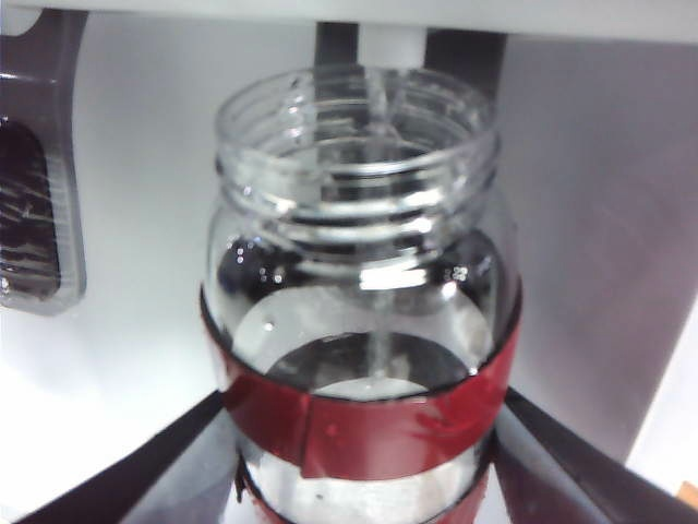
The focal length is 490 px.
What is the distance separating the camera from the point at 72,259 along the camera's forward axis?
136mm

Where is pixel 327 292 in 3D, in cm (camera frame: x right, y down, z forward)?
(-0.4, 0.5, 7.3)

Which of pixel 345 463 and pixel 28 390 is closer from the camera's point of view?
pixel 345 463

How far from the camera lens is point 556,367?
11.0 cm

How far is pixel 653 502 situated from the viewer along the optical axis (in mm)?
59

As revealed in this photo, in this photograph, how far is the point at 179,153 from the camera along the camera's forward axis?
122 mm

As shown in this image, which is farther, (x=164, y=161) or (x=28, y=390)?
(x=28, y=390)

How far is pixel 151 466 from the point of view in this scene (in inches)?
2.93

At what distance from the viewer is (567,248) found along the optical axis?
100 millimetres

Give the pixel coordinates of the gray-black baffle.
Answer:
(465,54)

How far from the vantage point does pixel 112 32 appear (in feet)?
0.36

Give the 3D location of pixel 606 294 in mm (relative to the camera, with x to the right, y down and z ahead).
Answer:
(49, 6, 98)

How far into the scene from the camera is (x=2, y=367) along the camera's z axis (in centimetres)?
20.1

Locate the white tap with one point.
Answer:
(387, 44)

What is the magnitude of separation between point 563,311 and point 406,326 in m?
0.05

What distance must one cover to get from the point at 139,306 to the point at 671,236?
0.14m

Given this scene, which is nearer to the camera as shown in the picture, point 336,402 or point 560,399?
point 336,402

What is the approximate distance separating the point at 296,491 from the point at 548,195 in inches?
2.78

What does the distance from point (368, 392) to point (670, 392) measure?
0.231ft
